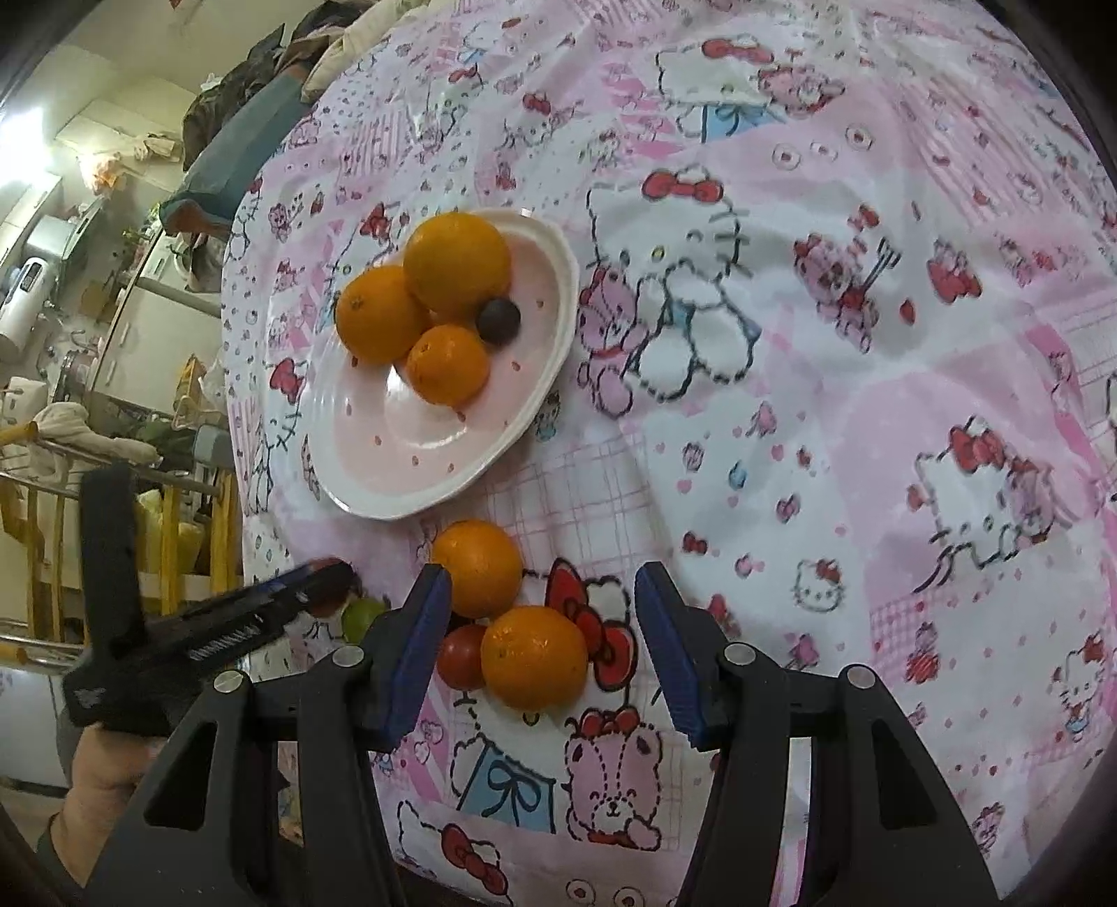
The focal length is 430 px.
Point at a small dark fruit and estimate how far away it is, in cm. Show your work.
Pixel: (498, 319)
Edge pixels: (481, 339), (516, 305)
Span in pixels = sqrt((516 - 481)^2 + (339 - 305)^2) = 49 px
Real span ≈ 2.6 cm
Distance from the camera = focal length * real span / span in pixels = 430 * 2.6 / 49 = 22.8 cm
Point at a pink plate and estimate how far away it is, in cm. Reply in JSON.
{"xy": [389, 447], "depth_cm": 24.8}
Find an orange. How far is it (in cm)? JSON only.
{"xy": [533, 656], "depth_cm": 14.6}
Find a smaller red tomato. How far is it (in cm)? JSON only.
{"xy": [461, 656], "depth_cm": 17.3}
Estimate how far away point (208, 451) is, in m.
1.501
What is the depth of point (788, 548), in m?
0.124
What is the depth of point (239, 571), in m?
1.207
